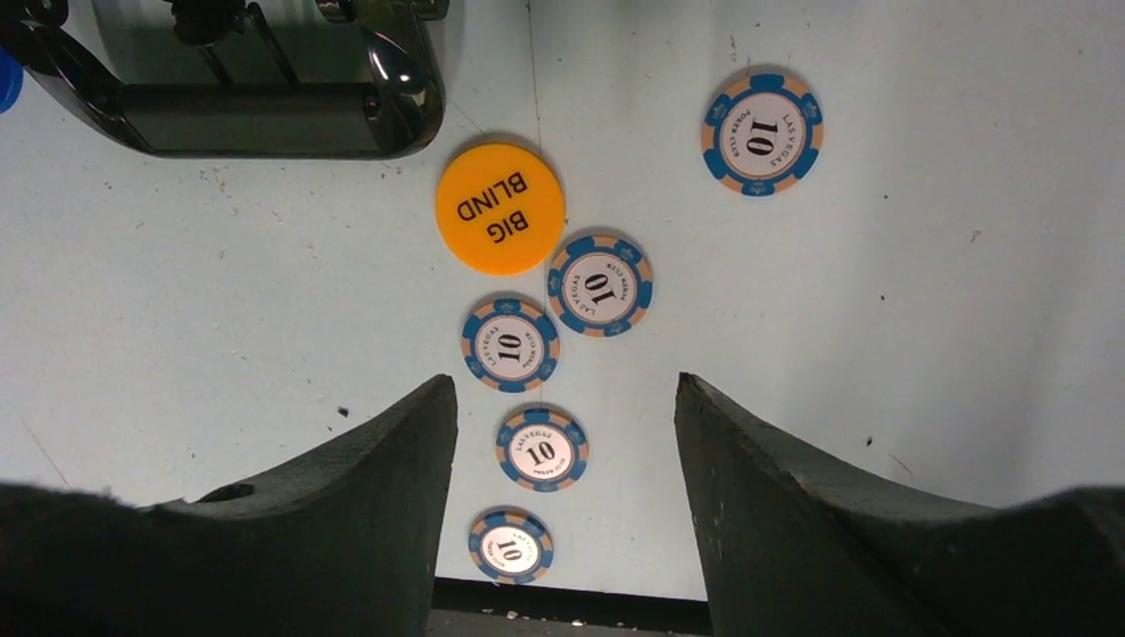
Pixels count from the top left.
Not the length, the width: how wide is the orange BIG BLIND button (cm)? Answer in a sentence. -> I'd put it at 4.9 centimetres.
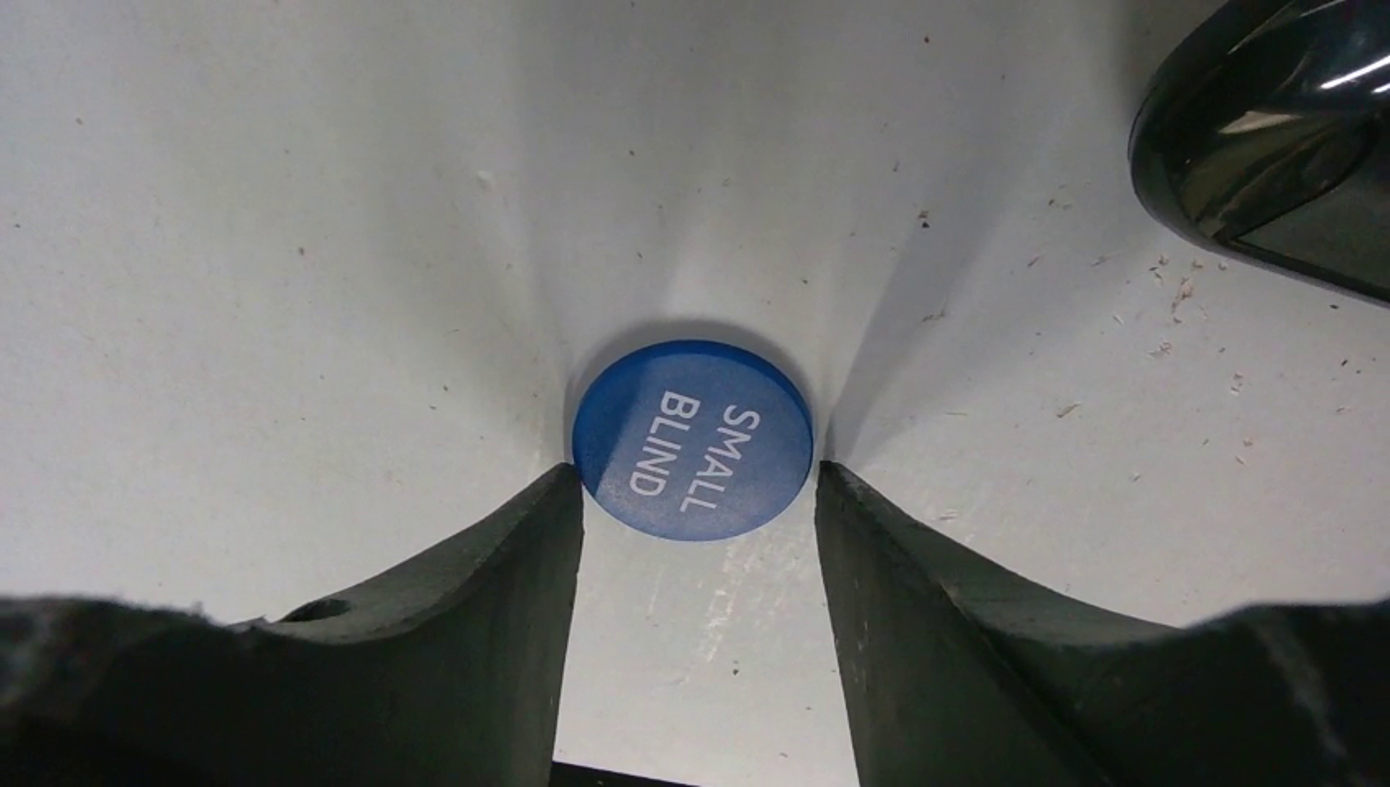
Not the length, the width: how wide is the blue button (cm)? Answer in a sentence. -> I'd put it at 4.8 centimetres.
